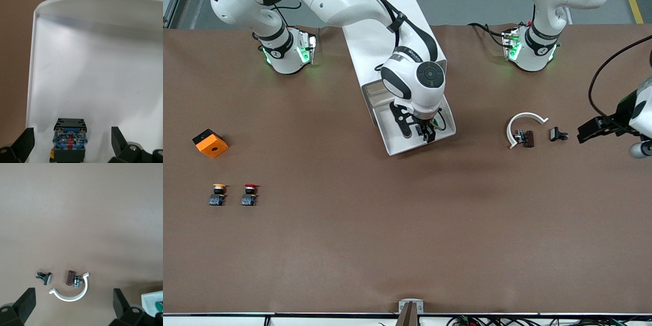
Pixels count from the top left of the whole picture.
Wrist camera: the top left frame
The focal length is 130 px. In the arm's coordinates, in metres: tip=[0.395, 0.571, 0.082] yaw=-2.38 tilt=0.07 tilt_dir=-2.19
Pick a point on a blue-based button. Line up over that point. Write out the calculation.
Blue-based button: pixel (70, 140)
Where the gripper would land: (72, 129)
Error right in the image ≈ -0.004 m
Error up in the image ≈ 0.002 m
Image right, in the arm's axes = (cos(yaw), sin(yaw)) = (cos(-2.38), sin(-2.38)) = (-0.724, -0.690)
Image up, in the arm's axes = (-sin(yaw), cos(yaw)) = (0.690, -0.724)
Move = error right × image right + error up × image up = -0.004 × (-0.724, -0.690) + 0.002 × (0.690, -0.724) = (0.004, 0.001) m
New position = tip + move = (0.395, 0.571) + (0.004, 0.001) = (0.399, 0.572) m
Length of the move = √(0.004² + 0.001²) = 0.004 m
Lined up before moving (within 0.02 m)? 0.004 < 0.02, so yes
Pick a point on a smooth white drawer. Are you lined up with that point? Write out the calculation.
Smooth white drawer: pixel (108, 85)
Where the gripper would land: (72, 129)
Error right in the image ≈ 0.045 m
Error up in the image ≈ 0.055 m
Image right, in the arm's axes = (cos(yaw), sin(yaw)) = (cos(-2.38), sin(-2.38)) = (-0.724, -0.690)
Image up, in the arm's axes = (-sin(yaw), cos(yaw)) = (0.690, -0.724)
Move = error right × image right + error up × image up = 0.045 × (-0.724, -0.690) + 0.055 × (0.690, -0.724) = (0.005, -0.071) m
New position = tip + move = (0.395, 0.571) + (0.005, -0.071) = (0.400, 0.500) m
Length of the move = √(0.005² + (-0.071)²) = 0.071 m
Lined up (within 0.02 m)? 0.071 ≥ 0.02, so no
